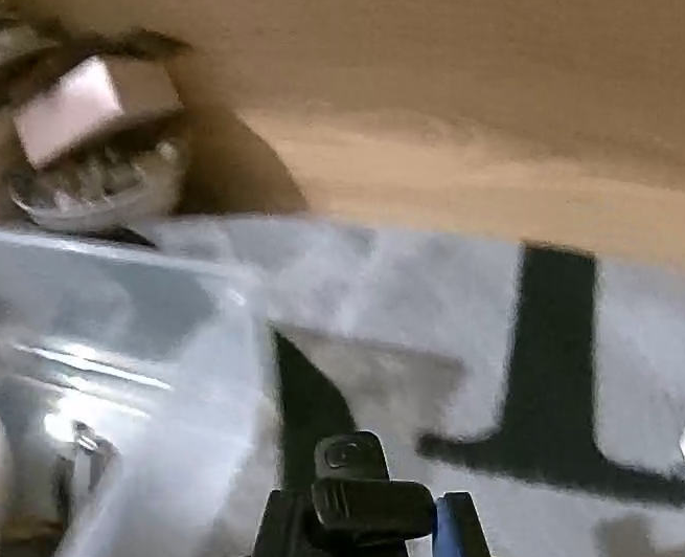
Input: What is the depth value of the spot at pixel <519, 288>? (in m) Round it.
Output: Depth: 0.31 m.
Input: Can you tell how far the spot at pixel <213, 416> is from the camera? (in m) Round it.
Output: Approximately 0.25 m.
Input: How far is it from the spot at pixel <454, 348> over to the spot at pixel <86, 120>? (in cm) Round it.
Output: roughly 23 cm
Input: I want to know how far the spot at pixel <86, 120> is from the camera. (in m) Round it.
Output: 0.32 m, roughly.
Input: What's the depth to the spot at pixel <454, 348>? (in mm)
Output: The camera is 285 mm from the spot at pixel <454, 348>.
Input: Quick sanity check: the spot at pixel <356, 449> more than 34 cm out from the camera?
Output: no
